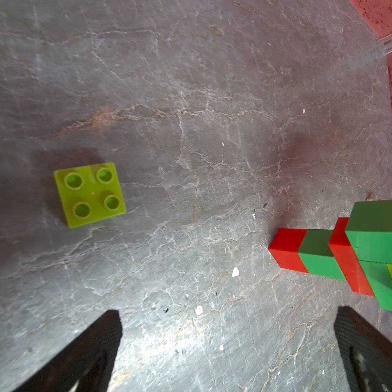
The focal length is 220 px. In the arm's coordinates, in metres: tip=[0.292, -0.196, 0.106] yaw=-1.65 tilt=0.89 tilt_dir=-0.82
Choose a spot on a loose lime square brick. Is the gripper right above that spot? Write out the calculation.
Loose lime square brick: at (89, 194)
Where the gripper would land: (149, 280)
Error right in the image ~ -0.046 m
Error up in the image ~ 0.056 m
Image right, in the arm's axes = (cos(yaw), sin(yaw)) = (cos(-1.65), sin(-1.65)) = (-0.079, -0.997)
Image up, in the arm's axes = (-sin(yaw), cos(yaw)) = (0.997, -0.079)
Move = error right * image right + error up * image up = -0.046 * (-0.079, -0.997) + 0.056 * (0.997, -0.079) = (0.059, 0.041) m
New position = tip + move = (0.292, -0.196) + (0.059, 0.041) = (0.351, -0.155) m
Distance to move = sqrt(0.059**2 + 0.041**2) = 0.072 m
Lined up (within 0.02 m)? 0.072 >= 0.02, so no
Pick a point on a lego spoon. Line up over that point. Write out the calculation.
Lego spoon: at (382, 244)
Where the gripper would land: (149, 280)
Error right in the image ~ 0.121 m
Error up in the image ~ 0.025 m
Image right, in the arm's axes = (cos(yaw), sin(yaw)) = (cos(-1.65), sin(-1.65)) = (-0.079, -0.997)
Image up, in the arm's axes = (-sin(yaw), cos(yaw)) = (0.997, -0.079)
Move = error right * image right + error up * image up = 0.121 * (-0.079, -0.997) + 0.025 * (0.997, -0.079) = (0.015, -0.123) m
New position = tip + move = (0.292, -0.196) + (0.015, -0.123) = (0.307, -0.319) m
Distance to move = sqrt(0.015**2 + (-0.123)**2) = 0.124 m
Lined up to begin with (within 0.02 m)? 0.124 >= 0.02, so no
